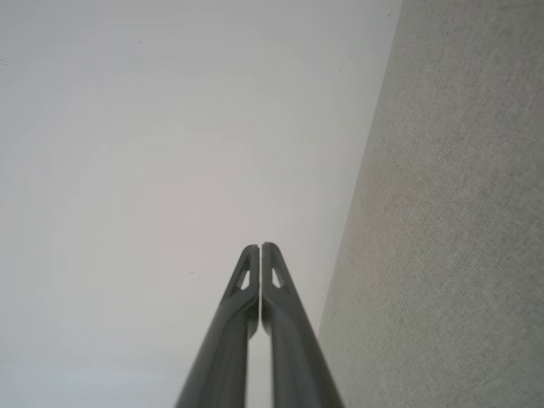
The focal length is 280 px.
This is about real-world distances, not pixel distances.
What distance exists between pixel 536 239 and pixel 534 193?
0.023 m

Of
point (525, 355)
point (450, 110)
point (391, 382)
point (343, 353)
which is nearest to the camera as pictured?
point (525, 355)

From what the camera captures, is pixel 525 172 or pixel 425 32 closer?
pixel 525 172

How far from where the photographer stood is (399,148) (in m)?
0.285

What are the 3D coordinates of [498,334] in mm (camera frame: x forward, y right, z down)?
(164, 130, 75)

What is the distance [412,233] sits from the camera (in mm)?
253

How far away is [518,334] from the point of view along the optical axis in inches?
6.00

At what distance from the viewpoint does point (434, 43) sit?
0.765ft

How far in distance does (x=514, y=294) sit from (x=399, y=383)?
16.0 cm

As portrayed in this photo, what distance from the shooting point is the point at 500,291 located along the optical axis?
163mm

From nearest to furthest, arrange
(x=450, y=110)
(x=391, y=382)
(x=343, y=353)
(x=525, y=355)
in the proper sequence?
(x=525, y=355) < (x=450, y=110) < (x=391, y=382) < (x=343, y=353)

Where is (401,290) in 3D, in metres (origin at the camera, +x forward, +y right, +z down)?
(0.267, 0.120, 0.081)

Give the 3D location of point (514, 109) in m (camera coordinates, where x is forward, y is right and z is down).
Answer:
(0.157, 0.133, -0.052)

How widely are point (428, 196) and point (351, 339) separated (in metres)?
0.259

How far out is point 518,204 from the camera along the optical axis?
15.3 centimetres

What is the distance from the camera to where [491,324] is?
16.9 centimetres

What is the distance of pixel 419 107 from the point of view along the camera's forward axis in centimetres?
25.4

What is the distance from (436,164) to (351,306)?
0.256 metres

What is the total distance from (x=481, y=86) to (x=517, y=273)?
114 millimetres

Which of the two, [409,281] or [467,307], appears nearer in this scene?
[467,307]

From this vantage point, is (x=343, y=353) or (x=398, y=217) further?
(x=343, y=353)

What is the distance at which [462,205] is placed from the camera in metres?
0.194
